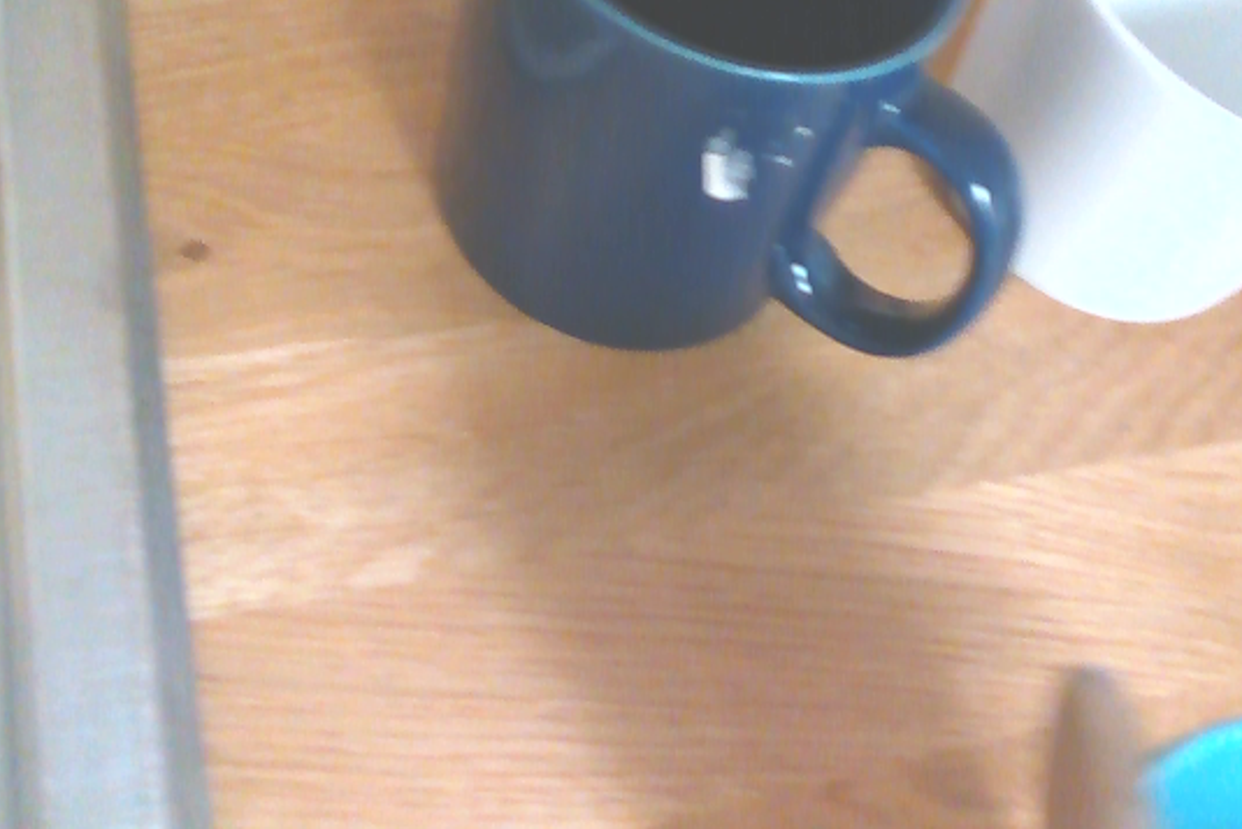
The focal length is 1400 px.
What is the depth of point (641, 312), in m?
0.299
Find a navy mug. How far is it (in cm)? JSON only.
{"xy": [679, 66], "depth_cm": 23.2}
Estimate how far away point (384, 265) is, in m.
0.305
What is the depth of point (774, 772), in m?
0.275
